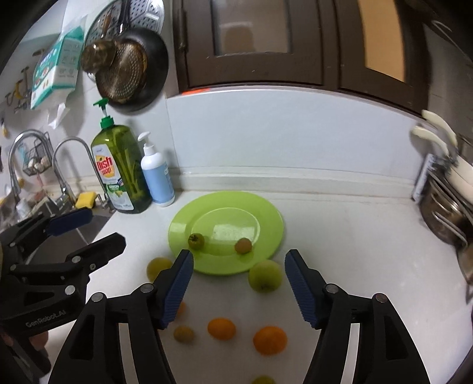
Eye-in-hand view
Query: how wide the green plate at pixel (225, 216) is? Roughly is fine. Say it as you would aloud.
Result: nine inches
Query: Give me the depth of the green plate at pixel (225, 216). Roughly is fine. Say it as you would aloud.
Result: fifteen inches
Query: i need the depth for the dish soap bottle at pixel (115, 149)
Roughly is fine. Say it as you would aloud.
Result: twelve inches
